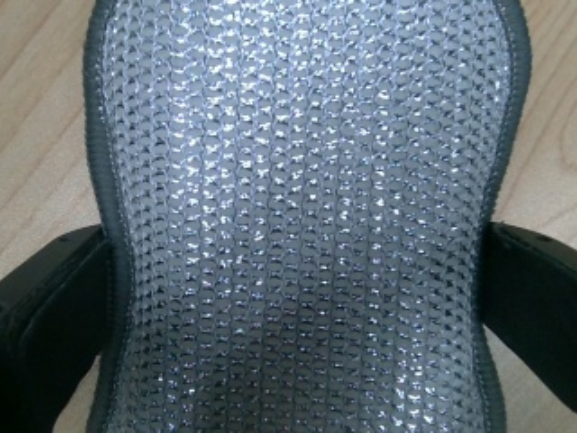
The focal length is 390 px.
**Question:** Camera distance of point (27,82)? Measure in centimetres.
**Answer:** 9.8 cm.

**Question:** Give me the depth of point (47,47). Measure in centimetres.
**Answer:** 9.8 cm.

**Question:** Along the viewing direction, how far away is point (67,130)? Measure in centimetres.
**Answer:** 10.0 cm.

**Question:** What depth does the camera see point (561,152) at? Measure in centimetres.
**Answer:** 11.2 cm.

**Question:** Camera distance of point (54,94)? Measure in centimetres.
**Answer:** 9.9 cm.

**Question:** Estimate how far from the lens point (51,94) is. Measure in centimetres.
**Answer:** 9.9 cm.

**Question:** What's the range from the camera to point (33,125)? Measure in centimetres.
**Answer:** 9.9 cm.

**Question:** Kindly provide the distance between point (561,152) and point (54,94). Measure in centimetres.
**Answer:** 13.7 cm.

